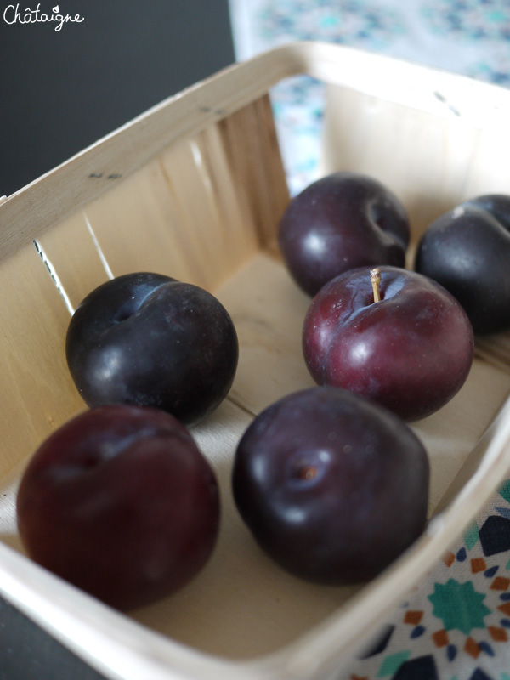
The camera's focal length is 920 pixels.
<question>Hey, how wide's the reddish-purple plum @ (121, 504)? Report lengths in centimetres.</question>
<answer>~5.3 centimetres</answer>
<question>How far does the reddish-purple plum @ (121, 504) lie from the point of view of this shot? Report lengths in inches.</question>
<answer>~9.2 inches</answer>
